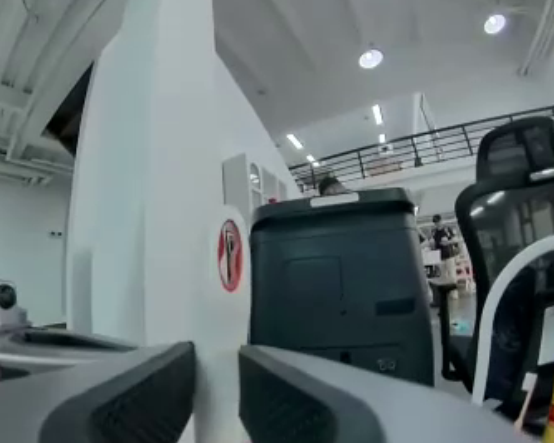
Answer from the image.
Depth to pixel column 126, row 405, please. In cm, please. 5.8 cm.
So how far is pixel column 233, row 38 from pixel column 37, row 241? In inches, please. Estimated: 186.3 in.
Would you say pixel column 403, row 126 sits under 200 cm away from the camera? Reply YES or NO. NO.
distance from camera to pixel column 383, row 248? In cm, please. Close to 68.3 cm.
